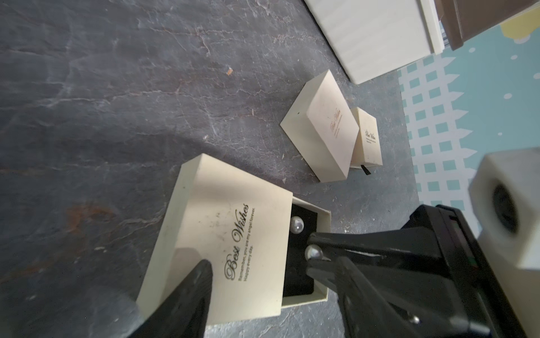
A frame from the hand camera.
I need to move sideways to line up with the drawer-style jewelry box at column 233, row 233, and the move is 2 centimeters to the left.
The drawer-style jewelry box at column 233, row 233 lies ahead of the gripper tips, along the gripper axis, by 2 centimeters.
